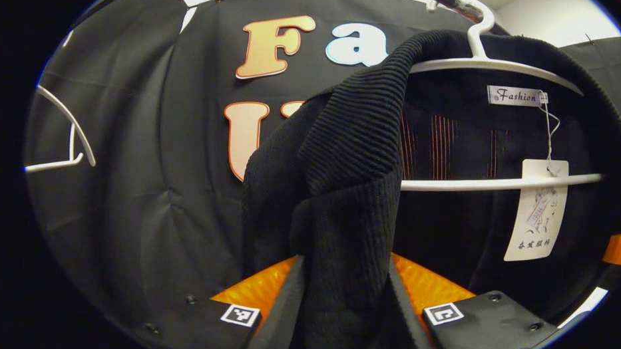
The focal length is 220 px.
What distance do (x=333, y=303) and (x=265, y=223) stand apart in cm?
9.9

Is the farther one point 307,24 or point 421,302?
point 307,24

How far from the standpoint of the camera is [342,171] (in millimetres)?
115

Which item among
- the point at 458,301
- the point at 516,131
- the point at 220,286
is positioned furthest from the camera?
the point at 220,286

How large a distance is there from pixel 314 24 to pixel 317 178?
32.37 inches

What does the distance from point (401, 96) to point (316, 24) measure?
2.640 ft

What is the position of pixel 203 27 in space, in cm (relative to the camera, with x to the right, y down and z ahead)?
(-52.7, -72.1, 64.5)

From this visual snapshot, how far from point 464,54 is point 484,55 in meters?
0.02

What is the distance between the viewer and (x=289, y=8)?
0.64m

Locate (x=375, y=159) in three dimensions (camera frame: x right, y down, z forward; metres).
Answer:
(0.033, -0.009, 0.103)

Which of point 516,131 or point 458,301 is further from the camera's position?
point 516,131

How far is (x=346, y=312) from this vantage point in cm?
9.9

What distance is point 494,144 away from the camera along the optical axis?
106mm

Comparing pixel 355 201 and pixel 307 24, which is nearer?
pixel 355 201

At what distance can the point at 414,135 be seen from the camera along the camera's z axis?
13.4cm

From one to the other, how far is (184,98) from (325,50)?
1.864 feet

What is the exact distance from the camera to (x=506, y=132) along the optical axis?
100 millimetres

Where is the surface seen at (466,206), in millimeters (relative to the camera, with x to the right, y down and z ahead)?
(109, 28, 120)

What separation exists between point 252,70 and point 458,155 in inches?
28.53

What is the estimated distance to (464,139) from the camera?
0.390ft

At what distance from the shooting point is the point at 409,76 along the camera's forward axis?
0.399ft

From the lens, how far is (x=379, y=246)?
10.1cm

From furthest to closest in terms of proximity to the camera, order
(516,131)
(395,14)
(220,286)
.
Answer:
(220,286)
(395,14)
(516,131)
